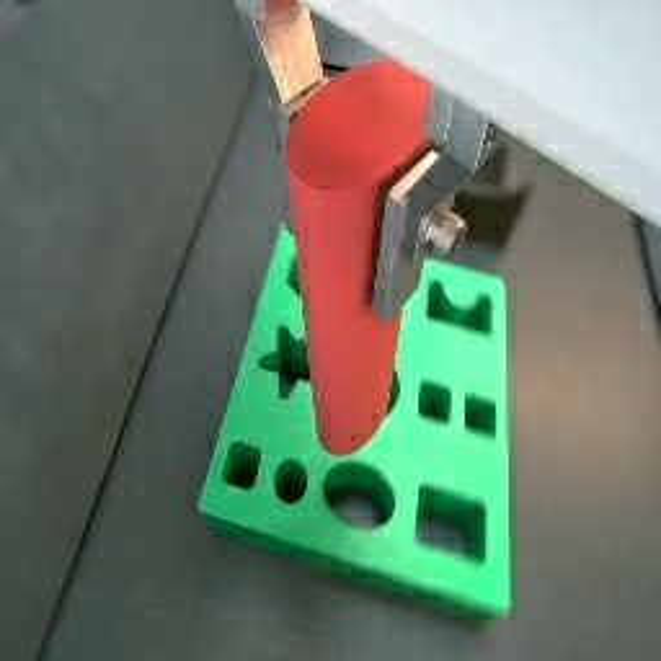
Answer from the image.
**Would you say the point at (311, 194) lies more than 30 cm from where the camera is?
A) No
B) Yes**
A) No

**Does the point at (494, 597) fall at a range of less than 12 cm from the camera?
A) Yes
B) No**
B) No

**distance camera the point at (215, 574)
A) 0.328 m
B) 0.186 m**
A) 0.328 m

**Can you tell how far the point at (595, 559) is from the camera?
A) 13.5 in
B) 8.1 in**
A) 13.5 in

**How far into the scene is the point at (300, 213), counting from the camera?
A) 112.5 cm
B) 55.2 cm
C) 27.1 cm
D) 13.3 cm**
D) 13.3 cm

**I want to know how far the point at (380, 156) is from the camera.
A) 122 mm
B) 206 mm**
A) 122 mm

